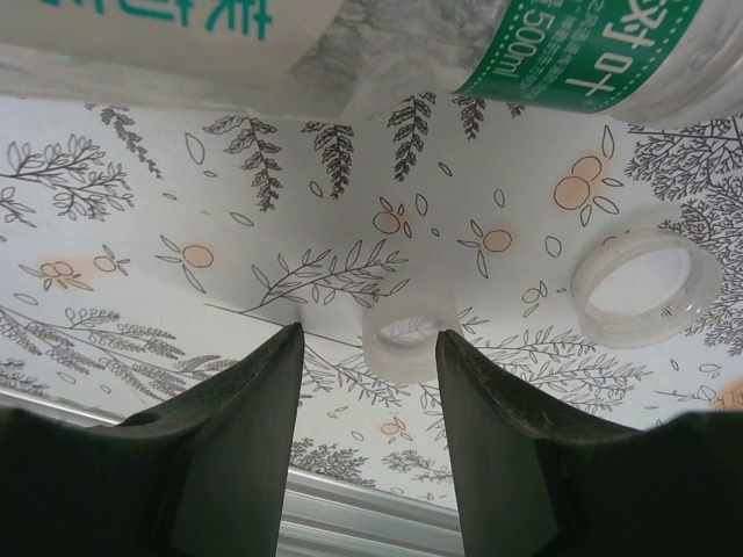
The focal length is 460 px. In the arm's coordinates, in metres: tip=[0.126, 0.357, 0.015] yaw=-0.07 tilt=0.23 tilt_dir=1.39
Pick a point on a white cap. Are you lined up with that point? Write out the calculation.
White cap: pixel (406, 337)
Spot straight below the gripper: (368, 327)
Gap right in the image: about 0.013 m
Gap up in the image: about -0.003 m
Image right, in the arm's axes = (cos(yaw), sin(yaw)) = (cos(-0.07), sin(-0.07)) = (0.998, -0.070)
Image up, in the arm's axes = (-sin(yaw), cos(yaw)) = (0.070, 0.998)
Move = gap right * image right + gap up * image up = 0.013 * (0.998, -0.070) + (-0.003) * (0.070, 0.998) = (0.013, -0.004) m
Goal = tip + move = (0.126, 0.357) + (0.013, -0.004) = (0.139, 0.353) m
Distance to move = sqrt(0.013^2 + (-0.004)^2) = 0.014 m
Lined up (within 0.02 m)? 0.014 < 0.02, so yes
